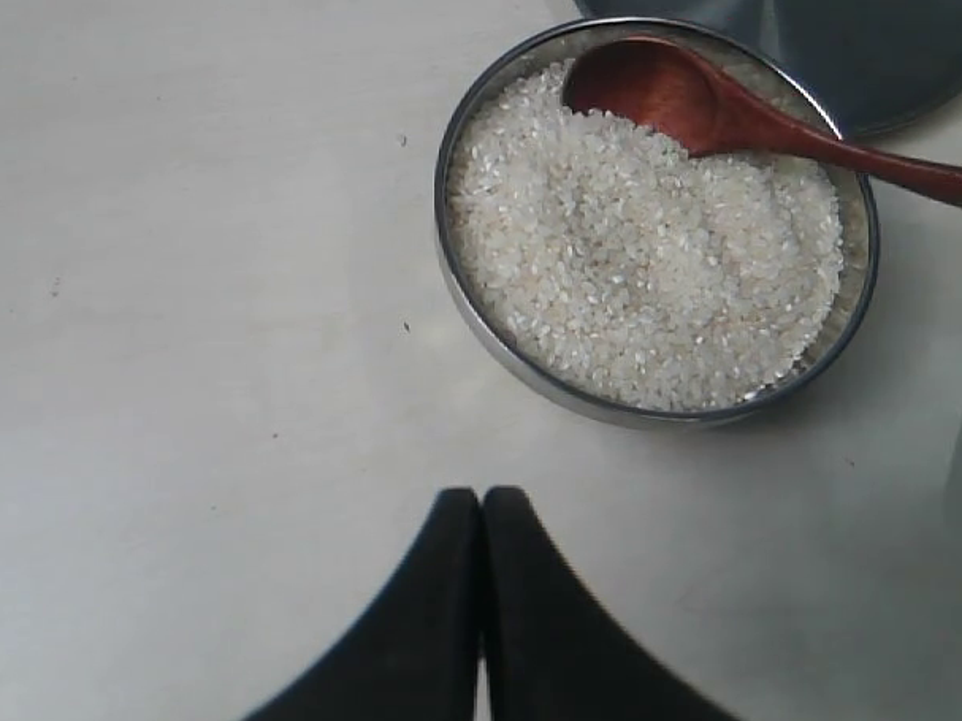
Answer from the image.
**In the left-right direction, how far is the bowl at (x=444, y=202) from the fingers (cm)? No need to be exact. Leave out the unit. Count right as positive.**
-1

**How much do the fingers need to go left or right to get in line with the rice at (x=648, y=267) (cm)? No need to be exact. Leave out the unit. Count right as positive.**
5

**Tell me the distance from the camera to the bowl at (x=444, y=202). (in cm) No need to be exact. Leave out the unit.**
23

**What distance along the pointing axis separates the jaws from the rice at (x=648, y=267) (cm)? No need to be exact. Leave out the unit.**
13

